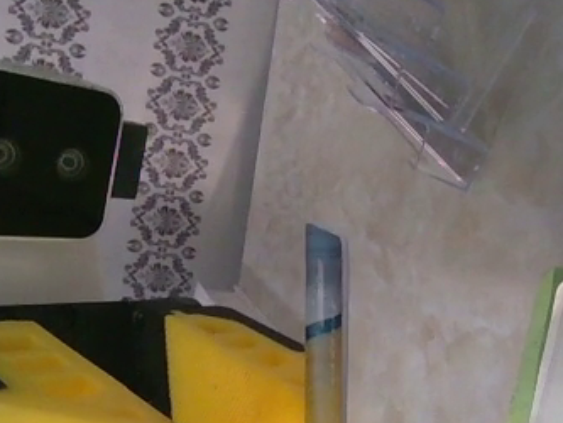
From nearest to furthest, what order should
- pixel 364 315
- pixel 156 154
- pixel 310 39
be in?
pixel 364 315 → pixel 310 39 → pixel 156 154

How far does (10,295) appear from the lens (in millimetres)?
184

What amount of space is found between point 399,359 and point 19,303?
8.25 inches

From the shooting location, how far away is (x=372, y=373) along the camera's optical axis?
36.4 cm

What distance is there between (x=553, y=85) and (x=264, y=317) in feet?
1.174

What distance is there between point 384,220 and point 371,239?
0.018 m

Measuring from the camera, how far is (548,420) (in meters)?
0.173

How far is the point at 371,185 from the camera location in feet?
1.333

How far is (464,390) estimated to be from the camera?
28.0 centimetres

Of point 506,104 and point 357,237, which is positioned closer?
point 506,104

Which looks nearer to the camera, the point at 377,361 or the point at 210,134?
the point at 377,361

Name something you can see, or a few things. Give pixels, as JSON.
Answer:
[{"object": "card holder", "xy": [425, 73]}]

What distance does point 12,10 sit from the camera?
0.657m

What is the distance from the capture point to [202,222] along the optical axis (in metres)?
0.714

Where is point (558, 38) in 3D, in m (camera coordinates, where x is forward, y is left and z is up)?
(0.262, -0.109, 0.068)

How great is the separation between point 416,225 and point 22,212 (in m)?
0.214

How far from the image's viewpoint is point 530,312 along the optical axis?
0.249 meters

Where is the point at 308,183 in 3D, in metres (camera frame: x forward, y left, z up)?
(0.514, -0.021, 0.020)
